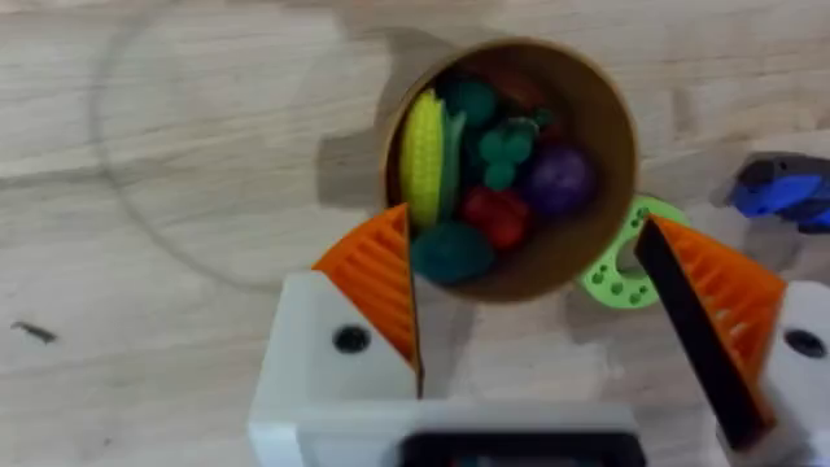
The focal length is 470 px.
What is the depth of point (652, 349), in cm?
39.3
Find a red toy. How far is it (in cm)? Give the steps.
Pixel: (494, 212)
Edge pixels: (483, 231), (515, 194)
Size in pixels = sqrt((515 - 483)^2 + (231 - 194)^2) = 49 px
Actual size: about 3.0 cm
Distance = focal length * actual size / size in pixels = 470 * 3.0 / 49 = 28.8 cm
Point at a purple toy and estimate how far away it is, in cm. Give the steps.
Pixel: (559, 175)
Edge pixels: (530, 204), (586, 158)
Size in pixels = sqrt((586 - 530)^2 + (204 - 158)^2) = 72 px
Actual size: about 3.9 cm
Distance = focal length * actual size / size in pixels = 470 * 3.9 / 72 = 25.5 cm
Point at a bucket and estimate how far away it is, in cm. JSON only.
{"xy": [603, 117], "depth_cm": 26.6}
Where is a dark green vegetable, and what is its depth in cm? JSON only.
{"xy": [451, 251], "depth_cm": 27.5}
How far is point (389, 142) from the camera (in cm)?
24.8
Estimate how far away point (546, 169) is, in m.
0.262
